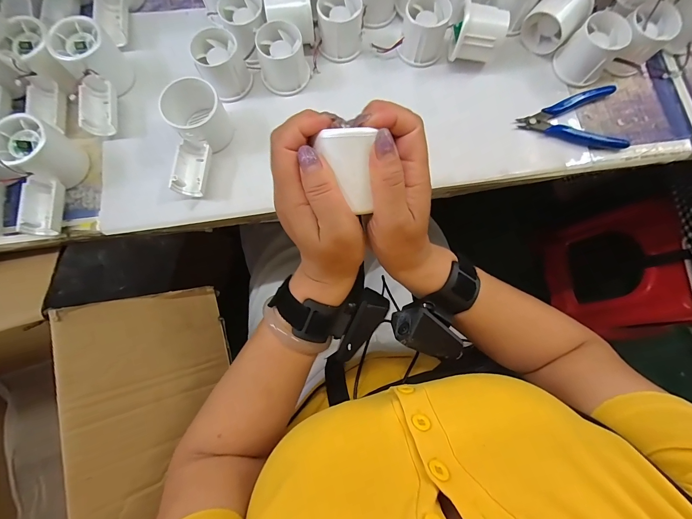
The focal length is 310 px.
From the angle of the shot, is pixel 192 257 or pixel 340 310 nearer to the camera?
pixel 340 310

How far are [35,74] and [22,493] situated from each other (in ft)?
2.113

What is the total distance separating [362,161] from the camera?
21.4 cm

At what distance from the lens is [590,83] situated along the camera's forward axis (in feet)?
1.255

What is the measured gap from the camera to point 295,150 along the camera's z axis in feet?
0.682

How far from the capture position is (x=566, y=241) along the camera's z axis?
2.878ft

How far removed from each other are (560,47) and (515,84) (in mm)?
64

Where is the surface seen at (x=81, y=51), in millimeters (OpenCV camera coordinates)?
(-290, -228, 344)

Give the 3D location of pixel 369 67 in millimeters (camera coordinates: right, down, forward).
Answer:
(29, -239, 392)

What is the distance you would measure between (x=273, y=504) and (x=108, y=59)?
0.465 metres

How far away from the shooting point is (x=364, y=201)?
223mm

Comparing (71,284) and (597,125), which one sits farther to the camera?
(71,284)

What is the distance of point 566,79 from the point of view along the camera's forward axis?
0.384 meters

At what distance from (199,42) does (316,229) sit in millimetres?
294

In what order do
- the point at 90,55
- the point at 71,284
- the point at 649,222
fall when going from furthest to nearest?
the point at 71,284
the point at 649,222
the point at 90,55

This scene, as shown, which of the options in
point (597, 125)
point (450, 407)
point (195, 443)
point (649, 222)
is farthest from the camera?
point (649, 222)

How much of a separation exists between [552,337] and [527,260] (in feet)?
2.491

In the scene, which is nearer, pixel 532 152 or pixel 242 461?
pixel 242 461

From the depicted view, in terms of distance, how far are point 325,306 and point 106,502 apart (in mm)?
277

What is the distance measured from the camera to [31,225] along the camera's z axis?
330mm

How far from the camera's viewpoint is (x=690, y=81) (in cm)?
38.6

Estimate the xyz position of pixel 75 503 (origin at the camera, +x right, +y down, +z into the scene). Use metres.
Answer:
(-0.240, 0.216, 0.278)

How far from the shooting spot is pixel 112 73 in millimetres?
361
